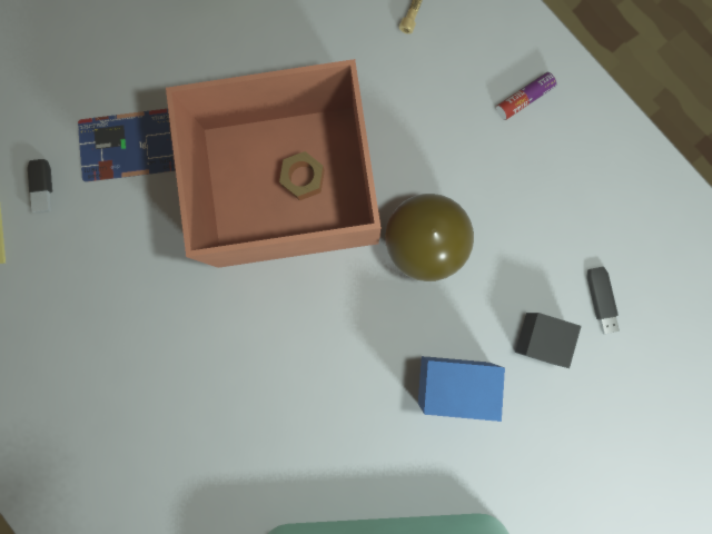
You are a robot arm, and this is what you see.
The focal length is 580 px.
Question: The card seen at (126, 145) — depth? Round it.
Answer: Somewhere near 19 inches.

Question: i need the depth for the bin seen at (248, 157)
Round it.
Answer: 19 inches from the camera.

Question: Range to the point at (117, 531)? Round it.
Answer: Approximately 18 inches.

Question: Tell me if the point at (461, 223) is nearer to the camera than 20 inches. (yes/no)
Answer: Yes.

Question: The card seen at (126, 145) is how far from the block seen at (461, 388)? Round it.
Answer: Around 13 inches, point to point.

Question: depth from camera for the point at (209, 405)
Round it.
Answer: It's 18 inches away.

